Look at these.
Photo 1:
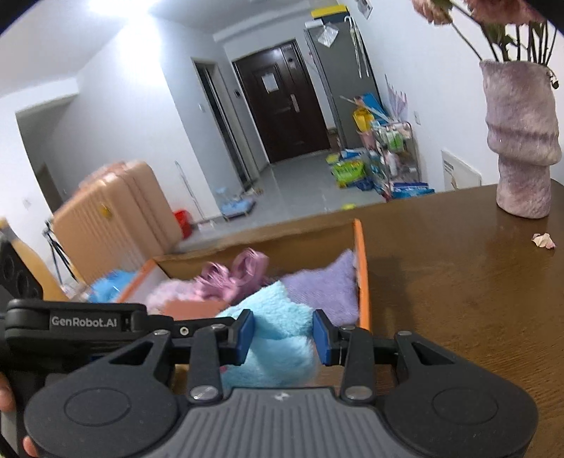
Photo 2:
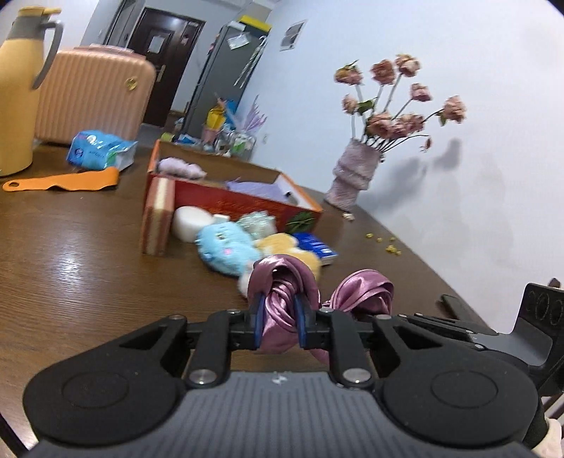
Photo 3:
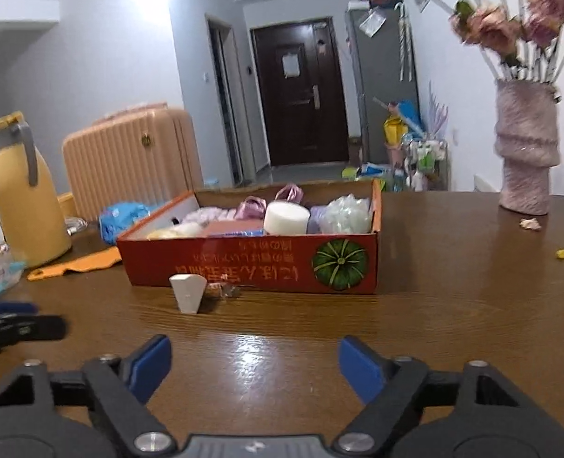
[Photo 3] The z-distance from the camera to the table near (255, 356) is 29 cm.
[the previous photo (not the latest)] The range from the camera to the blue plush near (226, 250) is 33 cm.
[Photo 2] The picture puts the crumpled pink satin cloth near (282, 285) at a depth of 15 cm.
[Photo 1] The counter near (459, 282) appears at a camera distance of 25 cm.
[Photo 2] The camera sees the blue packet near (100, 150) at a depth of 42 cm.
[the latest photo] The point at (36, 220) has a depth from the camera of 56 cm.
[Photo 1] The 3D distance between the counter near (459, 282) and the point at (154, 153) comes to 305 cm.
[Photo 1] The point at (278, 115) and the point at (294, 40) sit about 144 cm from each other.
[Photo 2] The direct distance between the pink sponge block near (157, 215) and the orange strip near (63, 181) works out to 26 cm.
